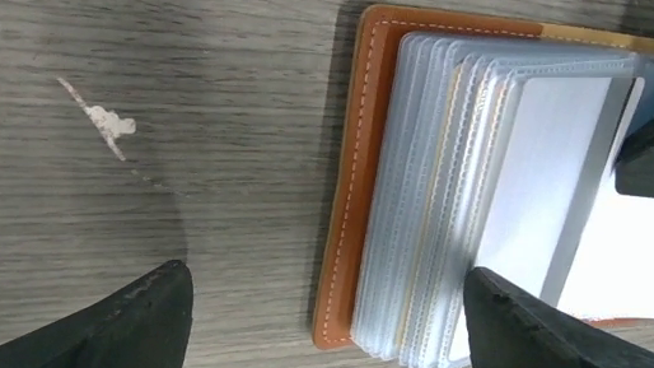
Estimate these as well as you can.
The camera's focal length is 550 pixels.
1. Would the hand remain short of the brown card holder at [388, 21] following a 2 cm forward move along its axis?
yes
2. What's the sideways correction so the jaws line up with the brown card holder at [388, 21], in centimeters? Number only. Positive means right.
1.6
